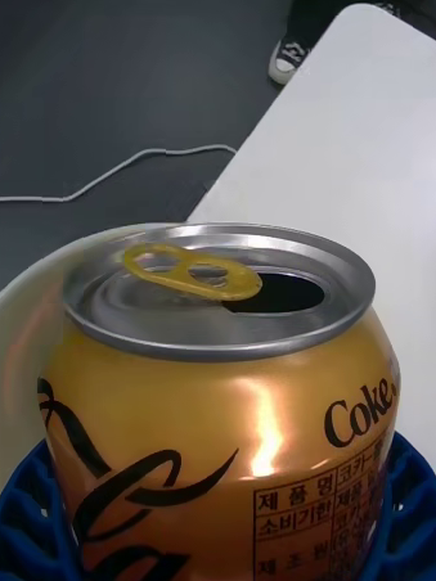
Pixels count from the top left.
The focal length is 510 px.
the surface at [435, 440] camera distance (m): 0.5
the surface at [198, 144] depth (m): 1.4
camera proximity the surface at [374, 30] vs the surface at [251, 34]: surface at [374, 30]
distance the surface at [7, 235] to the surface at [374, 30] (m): 1.0
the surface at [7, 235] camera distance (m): 1.3
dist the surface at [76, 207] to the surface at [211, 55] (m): 0.6
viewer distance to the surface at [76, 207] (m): 1.3
